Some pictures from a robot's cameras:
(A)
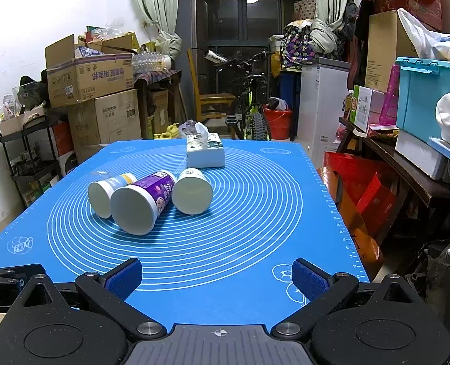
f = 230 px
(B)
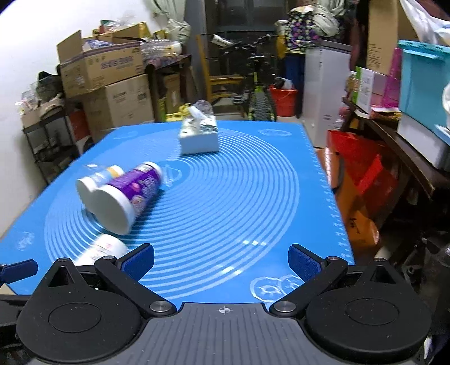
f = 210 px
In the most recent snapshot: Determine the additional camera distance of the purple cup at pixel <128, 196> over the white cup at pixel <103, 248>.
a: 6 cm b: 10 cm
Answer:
a
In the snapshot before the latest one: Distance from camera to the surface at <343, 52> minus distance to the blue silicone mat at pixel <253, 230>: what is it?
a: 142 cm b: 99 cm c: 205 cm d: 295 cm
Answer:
a
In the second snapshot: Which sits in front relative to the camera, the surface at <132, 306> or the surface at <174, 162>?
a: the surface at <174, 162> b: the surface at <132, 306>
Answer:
b
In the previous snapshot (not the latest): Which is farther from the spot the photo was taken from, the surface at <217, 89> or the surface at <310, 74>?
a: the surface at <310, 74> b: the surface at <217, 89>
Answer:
b
